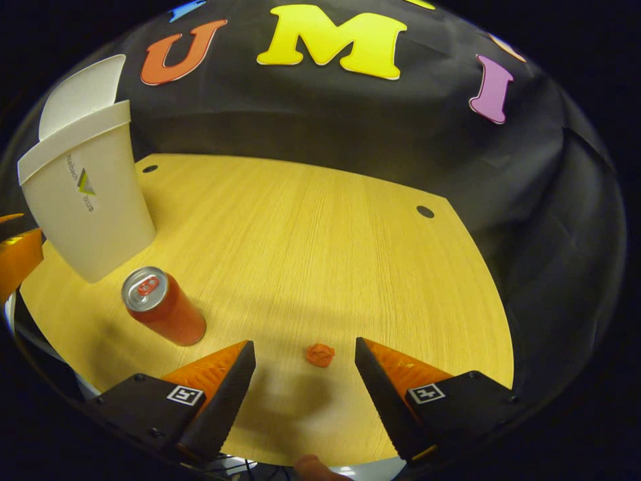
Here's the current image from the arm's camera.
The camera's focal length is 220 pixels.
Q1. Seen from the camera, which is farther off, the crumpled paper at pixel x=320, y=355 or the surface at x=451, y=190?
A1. surface at x=451, y=190

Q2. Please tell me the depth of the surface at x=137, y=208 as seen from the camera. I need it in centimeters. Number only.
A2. 24.3

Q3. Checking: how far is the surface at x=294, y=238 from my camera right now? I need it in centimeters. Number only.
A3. 36.3

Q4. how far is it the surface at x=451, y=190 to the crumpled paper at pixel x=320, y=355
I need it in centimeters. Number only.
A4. 66.8

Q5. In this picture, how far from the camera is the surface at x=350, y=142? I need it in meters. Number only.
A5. 0.530

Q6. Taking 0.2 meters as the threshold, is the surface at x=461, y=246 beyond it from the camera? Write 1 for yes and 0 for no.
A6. 1

